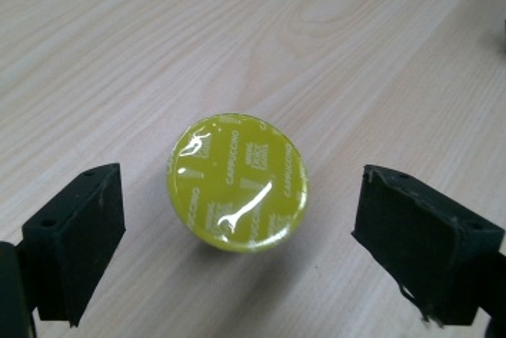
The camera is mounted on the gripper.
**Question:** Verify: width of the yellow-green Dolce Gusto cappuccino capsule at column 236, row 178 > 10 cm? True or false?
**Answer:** False

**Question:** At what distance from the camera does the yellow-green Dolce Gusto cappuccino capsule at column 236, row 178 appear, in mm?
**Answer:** 113 mm

